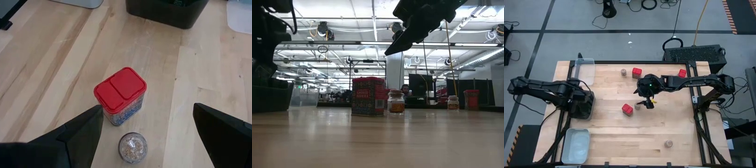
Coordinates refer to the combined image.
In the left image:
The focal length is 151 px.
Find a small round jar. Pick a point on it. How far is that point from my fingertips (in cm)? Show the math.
Where the fingertips would meet: at (146, 110), depth ≈ 10.9 cm
Small round jar: at (133, 147), depth ≈ 19.1 cm
Forward = object depth − fingertip depth = 19.1 − 10.9 = 8.2 cm
Right of the fingertips ≈ -0.9 cm
Down from the fingertips ≈ 6.1 cm
Straight-line distance = √(forward² + right² + down²) = √(8.2² + (-0.9)² + 6.1²) = 10.3 cm
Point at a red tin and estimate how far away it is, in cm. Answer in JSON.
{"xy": [120, 95], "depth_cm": 19.8}
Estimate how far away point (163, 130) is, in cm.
25.8
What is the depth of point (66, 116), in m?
0.263
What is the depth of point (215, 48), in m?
0.347
